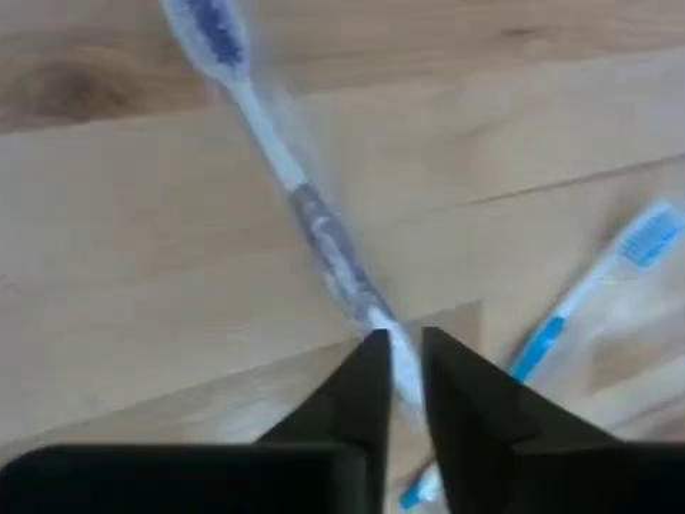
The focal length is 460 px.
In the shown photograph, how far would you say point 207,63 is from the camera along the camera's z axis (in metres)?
0.118

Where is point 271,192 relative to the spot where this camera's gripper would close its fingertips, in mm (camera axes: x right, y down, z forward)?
(-37, -39, 29)

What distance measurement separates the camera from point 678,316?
0.245 meters

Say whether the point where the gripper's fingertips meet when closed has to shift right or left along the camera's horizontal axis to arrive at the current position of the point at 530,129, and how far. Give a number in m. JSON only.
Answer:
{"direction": "right", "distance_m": 0.050}

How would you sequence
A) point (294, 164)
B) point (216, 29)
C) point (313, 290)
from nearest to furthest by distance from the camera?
point (216, 29) → point (294, 164) → point (313, 290)

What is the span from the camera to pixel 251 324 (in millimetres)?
155

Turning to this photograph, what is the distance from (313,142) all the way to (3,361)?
0.107m

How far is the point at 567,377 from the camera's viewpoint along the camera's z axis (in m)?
0.233

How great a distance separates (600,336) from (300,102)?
19.2 cm

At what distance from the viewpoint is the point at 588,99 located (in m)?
0.162

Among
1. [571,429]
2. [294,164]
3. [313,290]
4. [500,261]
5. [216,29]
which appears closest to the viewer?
[571,429]

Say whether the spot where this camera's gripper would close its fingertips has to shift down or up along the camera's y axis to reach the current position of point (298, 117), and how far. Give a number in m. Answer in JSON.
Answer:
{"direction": "up", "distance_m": 0.059}

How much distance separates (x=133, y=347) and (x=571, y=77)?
0.170 m

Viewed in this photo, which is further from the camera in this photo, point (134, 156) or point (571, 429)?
point (134, 156)

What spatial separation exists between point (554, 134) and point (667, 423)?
0.253 m

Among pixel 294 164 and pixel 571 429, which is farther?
pixel 294 164

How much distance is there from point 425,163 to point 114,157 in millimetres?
91

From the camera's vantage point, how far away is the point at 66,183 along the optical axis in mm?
119

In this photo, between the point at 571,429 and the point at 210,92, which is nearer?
the point at 571,429

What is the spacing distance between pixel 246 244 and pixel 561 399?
193mm

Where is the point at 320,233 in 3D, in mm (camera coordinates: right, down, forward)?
(-7, -8, 149)

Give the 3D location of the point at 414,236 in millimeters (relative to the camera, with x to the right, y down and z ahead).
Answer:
(25, -7, 162)

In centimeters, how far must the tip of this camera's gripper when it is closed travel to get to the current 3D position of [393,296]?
6.2

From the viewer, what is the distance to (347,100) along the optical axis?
134mm

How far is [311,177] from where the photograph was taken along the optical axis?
0.140 m

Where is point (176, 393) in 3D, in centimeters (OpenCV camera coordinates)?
(-5.5, 4.6, 15.6)

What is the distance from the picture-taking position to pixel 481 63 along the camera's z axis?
0.142 metres
